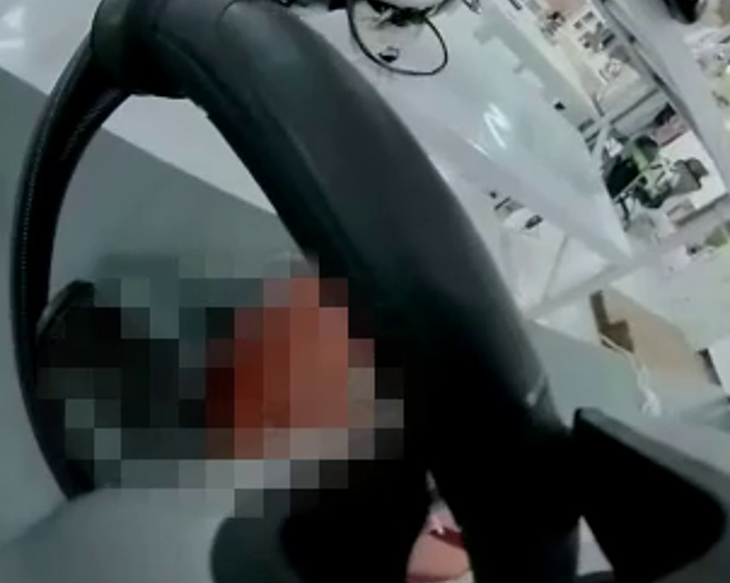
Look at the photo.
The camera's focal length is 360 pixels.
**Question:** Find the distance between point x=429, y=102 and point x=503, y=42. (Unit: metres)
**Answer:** 0.690 metres

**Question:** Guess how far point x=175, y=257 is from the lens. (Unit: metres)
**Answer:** 0.602 metres

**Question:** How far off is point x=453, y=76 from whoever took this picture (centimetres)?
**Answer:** 65.3 centimetres

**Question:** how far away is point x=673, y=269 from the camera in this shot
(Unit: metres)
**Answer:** 2.853 metres

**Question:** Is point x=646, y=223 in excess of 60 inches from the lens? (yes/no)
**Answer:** yes

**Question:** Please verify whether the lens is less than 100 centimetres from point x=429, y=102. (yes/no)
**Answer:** yes

